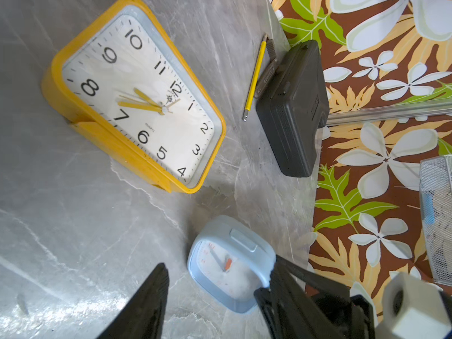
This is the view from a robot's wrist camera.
Of the yellow pencil at [262, 47] and the alarm at [217, 273], which do my fingertips lie closer to?
(1) the alarm
(2) the yellow pencil
(1) the alarm
What vertical offset, in the gripper frame, lies between the clock at [121, 82] and the gripper's approach axis?
(1) 3.0 in up
(2) 3.0 in down
(1) 3.0 in up
What lateral correction lines the TCP up with the clock at [121, 82]?
(1) 3.1 in to the left
(2) 3.1 in to the right
(1) 3.1 in to the left
